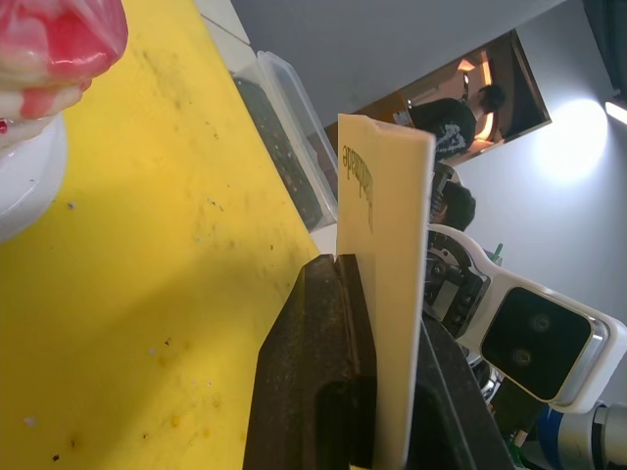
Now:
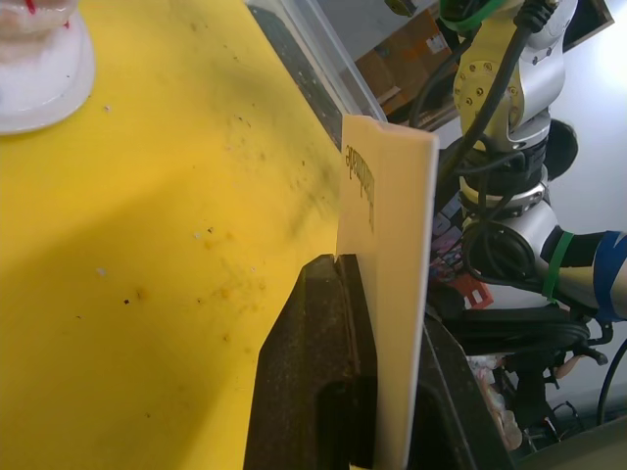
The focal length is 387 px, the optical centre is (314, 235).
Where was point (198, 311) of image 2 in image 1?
[142, 451]
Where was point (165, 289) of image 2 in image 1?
[107, 428]
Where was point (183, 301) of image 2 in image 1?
[127, 440]
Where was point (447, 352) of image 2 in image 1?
on the gripper
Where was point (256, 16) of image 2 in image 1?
[240, 88]
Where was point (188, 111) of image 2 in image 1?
[160, 199]
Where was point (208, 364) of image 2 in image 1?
out of view
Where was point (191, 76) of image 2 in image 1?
[168, 159]
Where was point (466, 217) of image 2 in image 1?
hidden
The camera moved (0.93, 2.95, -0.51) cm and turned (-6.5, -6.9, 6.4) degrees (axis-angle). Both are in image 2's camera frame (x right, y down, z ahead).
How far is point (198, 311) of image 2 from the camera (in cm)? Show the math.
Match in image 1: (142, 451)
Lens distortion: small
Corrected for the turn = (142, 451) rotated by (6.5, 6.9, -6.4) degrees = (223, 403)
Shift in y = 403 - 311 = 92 px
Pixels from centre = 403 - 235 = 168 px
Depth = (focal length * move down - pixels from centre * move ahead) / shift = (387 * 2.95 - 168 * (-0.51)) / 92 = (1141.65 - (-85.68)) / 92 = 1227.33 / 92 = 13.3 cm
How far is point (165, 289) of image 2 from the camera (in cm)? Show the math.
Match in image 1: (107, 428)
Lens distortion: small
Corrected for the turn = (107, 428) rotated by (6.5, 6.9, -6.4) degrees = (190, 385)
Shift in y = 385 - 289 = 96 px
Pixels from centre = 385 - 235 = 150 px
Depth = (focal length * move down - pixels from centre * move ahead) / shift = (387 * 2.95 - 150 * (-0.51)) / 96 = (1141.65 - (-76.5)) / 96 = 1218.15 / 96 = 12.7 cm
